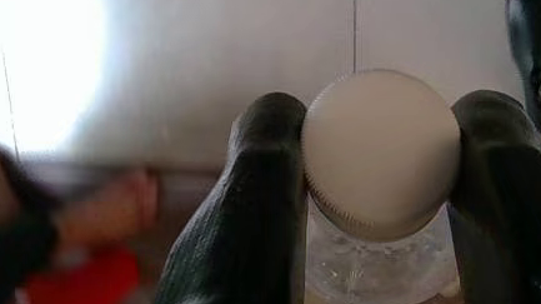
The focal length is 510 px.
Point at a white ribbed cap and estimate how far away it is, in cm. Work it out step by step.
Pixel: (380, 135)
Edges: (381, 70), (381, 239)
Size in pixels = 239 − 70 = 169 px
Real size ≈ 2.9 cm
Depth = focal length × real size / size in pixels = 510 × 2.9 / 169 = 8.8 cm
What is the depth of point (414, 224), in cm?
8.5
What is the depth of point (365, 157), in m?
0.085
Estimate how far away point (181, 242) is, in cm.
6.4
